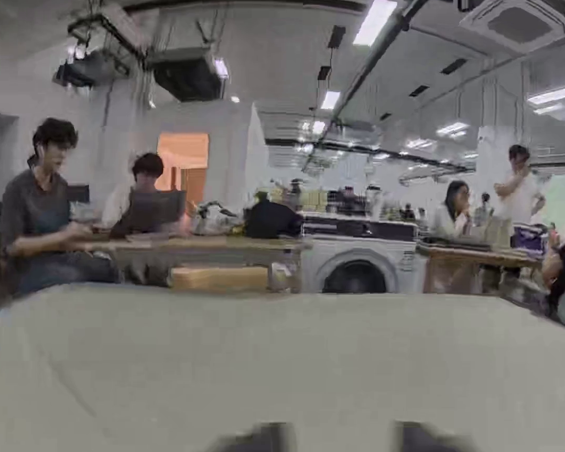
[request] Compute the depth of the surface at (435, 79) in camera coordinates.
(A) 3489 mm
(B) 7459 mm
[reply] B
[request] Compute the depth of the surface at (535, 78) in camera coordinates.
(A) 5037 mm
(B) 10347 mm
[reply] A
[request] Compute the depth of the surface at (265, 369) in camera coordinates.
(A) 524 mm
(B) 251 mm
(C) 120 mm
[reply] A
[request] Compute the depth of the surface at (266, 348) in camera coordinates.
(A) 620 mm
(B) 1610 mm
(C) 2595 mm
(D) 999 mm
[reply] A
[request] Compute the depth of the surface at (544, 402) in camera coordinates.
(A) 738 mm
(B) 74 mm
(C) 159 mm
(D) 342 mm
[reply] D
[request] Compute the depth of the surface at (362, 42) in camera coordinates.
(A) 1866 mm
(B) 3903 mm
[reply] B
